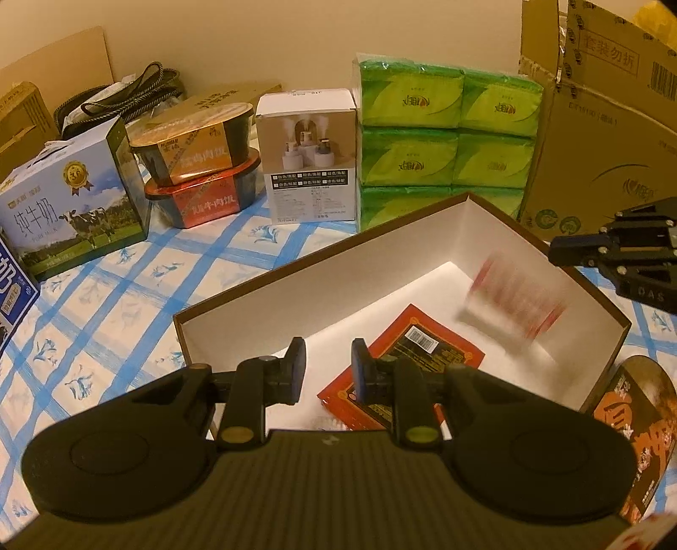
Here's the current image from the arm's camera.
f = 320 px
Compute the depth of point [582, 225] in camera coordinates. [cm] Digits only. 40
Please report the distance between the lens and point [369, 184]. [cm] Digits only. 41
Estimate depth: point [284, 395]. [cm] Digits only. 9
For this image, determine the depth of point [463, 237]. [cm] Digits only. 38
